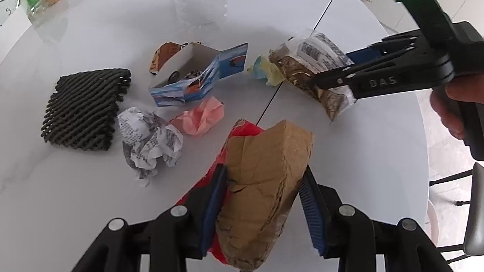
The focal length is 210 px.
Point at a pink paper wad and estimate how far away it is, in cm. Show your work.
Pixel: (200, 117)
Opposite edges: (192, 108), (207, 132)
Size in pixels = √((207 − 192)² + (132 − 108)²) = 28 px
Real size ≈ 2.7 cm
Distance = focal length × real size / size in pixels = 210 × 2.7 / 28 = 20.2 cm
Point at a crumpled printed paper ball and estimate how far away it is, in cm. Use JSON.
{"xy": [149, 138], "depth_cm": 15.6}
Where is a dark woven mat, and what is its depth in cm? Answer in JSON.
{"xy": [85, 110], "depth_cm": 17.6}
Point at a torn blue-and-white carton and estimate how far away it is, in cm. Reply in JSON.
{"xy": [196, 75], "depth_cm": 18.4}
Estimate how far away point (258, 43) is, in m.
0.265
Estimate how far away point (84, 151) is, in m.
0.176
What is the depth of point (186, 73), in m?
0.184
